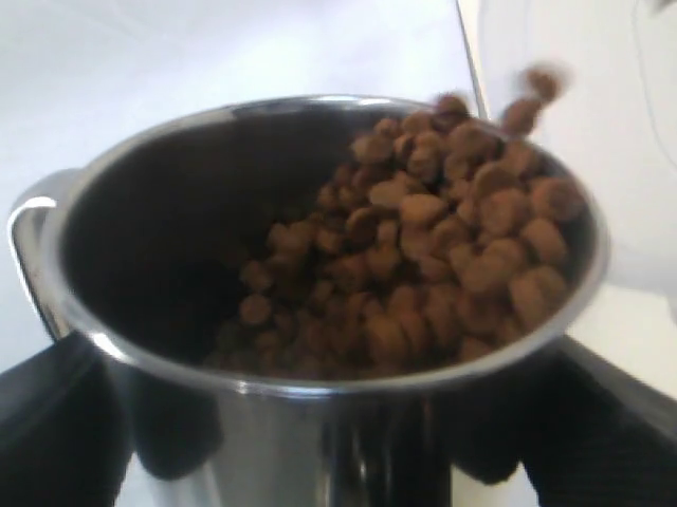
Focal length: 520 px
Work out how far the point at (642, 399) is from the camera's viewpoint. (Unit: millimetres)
Around 76 millimetres
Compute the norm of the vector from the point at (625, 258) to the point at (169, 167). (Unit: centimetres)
Around 29.7 centimetres
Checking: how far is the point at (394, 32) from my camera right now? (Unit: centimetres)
Around 37.7 centimetres
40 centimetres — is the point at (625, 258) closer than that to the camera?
Yes
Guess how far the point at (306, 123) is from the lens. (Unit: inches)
Around 5.3 inches
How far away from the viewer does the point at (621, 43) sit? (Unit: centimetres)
Around 28.9 centimetres
